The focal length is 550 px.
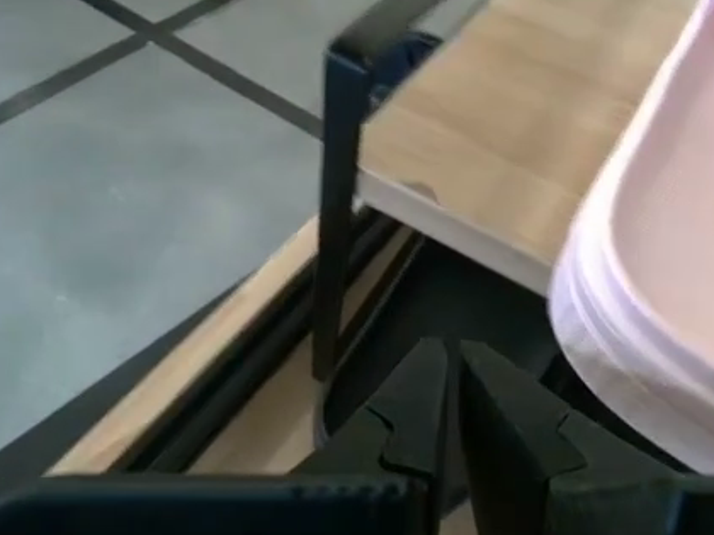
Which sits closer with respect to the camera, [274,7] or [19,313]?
[19,313]

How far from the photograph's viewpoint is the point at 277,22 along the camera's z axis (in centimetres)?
184.6

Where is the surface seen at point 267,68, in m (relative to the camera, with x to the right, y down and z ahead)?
(-0.266, -0.603, 1.704)

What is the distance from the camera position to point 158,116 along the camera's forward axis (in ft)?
5.115

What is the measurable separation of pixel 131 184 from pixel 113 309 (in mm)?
360

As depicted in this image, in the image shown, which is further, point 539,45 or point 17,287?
point 17,287

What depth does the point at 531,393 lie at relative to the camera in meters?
0.078

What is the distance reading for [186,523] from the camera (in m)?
0.036

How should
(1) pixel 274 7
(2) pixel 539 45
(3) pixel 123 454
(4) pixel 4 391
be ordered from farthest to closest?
(1) pixel 274 7, (4) pixel 4 391, (3) pixel 123 454, (2) pixel 539 45

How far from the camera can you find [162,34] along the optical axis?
177.0 centimetres

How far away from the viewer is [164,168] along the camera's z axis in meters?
1.447

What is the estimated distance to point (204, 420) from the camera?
0.244 metres

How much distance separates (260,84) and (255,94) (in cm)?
4.2

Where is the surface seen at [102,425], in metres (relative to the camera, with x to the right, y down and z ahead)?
(-0.106, 0.067, 0.241)

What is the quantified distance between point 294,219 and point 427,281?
1119 mm

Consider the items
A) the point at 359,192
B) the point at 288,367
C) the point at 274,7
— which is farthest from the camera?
the point at 274,7

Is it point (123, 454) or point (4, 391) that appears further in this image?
point (4, 391)

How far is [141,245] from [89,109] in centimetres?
50.5

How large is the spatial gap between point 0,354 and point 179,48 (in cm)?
104.3

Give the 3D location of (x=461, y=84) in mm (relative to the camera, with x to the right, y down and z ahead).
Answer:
(35, -60, 179)

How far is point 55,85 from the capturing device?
1.601 metres

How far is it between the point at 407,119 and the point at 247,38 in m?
1.788

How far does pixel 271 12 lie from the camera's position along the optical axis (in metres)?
1.875
